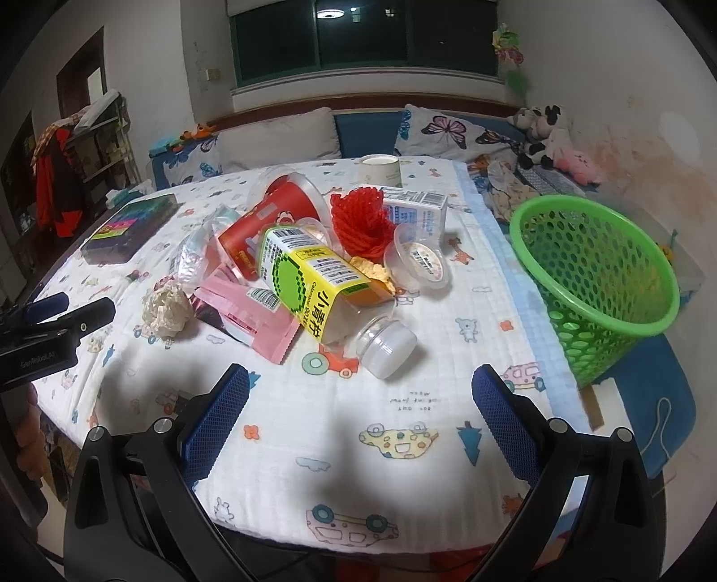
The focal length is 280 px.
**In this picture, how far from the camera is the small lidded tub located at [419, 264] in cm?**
25.9 cm.

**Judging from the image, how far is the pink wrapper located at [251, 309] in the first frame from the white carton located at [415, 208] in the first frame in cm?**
18.3 cm.

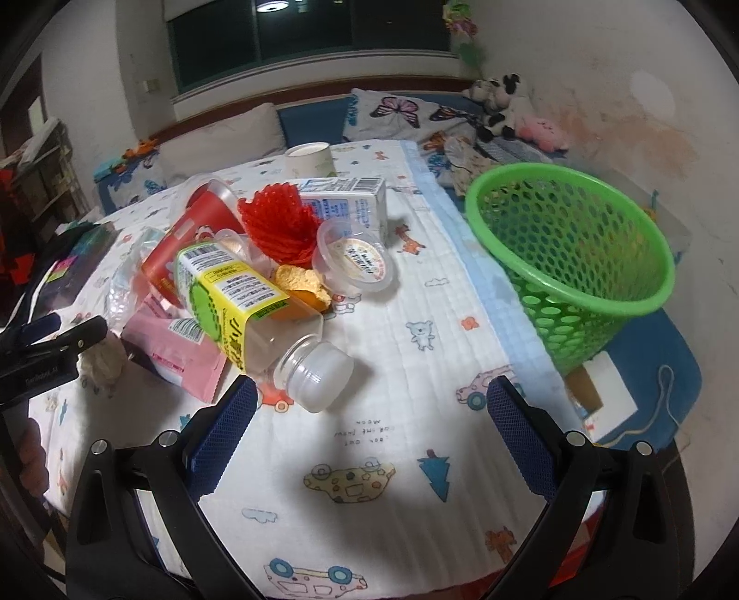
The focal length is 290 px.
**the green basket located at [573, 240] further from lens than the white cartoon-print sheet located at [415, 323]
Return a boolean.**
True

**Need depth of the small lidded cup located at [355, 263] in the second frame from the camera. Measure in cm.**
22.1 cm.

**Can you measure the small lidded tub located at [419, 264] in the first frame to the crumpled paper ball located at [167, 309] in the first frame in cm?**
24.2 cm.

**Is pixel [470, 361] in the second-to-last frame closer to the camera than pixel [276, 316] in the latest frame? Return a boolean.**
False

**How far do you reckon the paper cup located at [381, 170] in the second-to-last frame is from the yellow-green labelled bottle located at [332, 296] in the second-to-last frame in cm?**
20.8 cm.

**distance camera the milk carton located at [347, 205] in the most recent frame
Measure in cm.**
23.7 cm.

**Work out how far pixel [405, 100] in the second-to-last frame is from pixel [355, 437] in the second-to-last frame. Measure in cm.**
169.3 cm.

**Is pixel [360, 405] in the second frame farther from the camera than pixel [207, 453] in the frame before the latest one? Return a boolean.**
True

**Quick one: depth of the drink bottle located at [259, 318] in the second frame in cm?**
14.7 cm.

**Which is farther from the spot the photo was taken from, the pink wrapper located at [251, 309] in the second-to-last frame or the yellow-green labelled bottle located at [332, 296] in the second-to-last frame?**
The pink wrapper.

